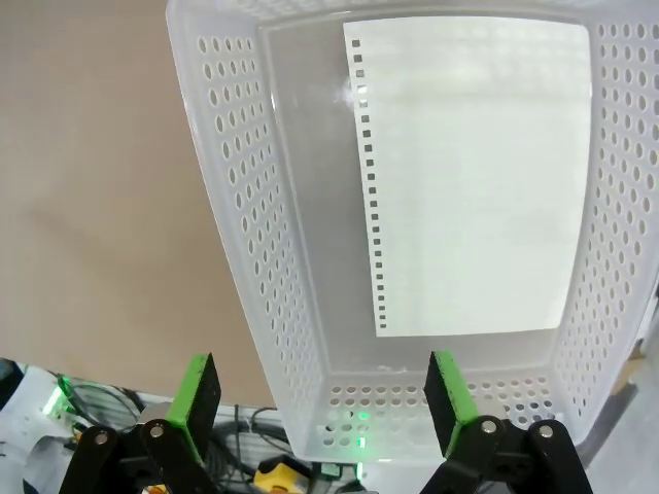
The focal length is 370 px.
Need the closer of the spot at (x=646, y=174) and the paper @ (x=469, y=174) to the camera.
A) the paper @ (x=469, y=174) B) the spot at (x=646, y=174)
B) the spot at (x=646, y=174)
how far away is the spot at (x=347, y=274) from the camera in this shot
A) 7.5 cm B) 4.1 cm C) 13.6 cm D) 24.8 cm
D) 24.8 cm
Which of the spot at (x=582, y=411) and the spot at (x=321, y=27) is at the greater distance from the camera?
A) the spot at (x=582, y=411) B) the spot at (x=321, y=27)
A) the spot at (x=582, y=411)
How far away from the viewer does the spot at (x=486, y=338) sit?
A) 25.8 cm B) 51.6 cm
A) 25.8 cm
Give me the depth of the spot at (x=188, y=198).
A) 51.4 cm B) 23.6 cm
B) 23.6 cm
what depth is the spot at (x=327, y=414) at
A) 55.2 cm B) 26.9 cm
B) 26.9 cm
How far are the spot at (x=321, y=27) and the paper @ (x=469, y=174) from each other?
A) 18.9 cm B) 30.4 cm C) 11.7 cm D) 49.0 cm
C) 11.7 cm
